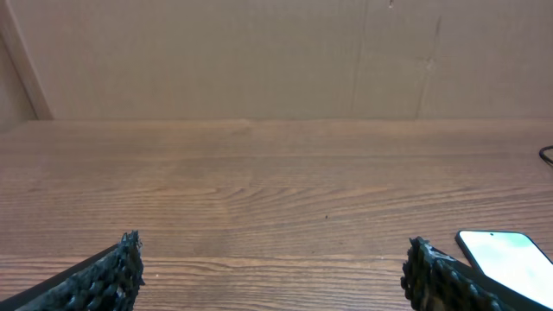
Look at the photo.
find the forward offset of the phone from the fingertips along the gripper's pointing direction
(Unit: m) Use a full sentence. Measured along the approach axis, the fingertips are short of the phone by 0.144 m.
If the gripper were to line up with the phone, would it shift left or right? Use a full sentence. To reach the phone, the hand has to go right.
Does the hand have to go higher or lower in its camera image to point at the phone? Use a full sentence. For the jaws to point directly at the phone, the camera frame direction is down.
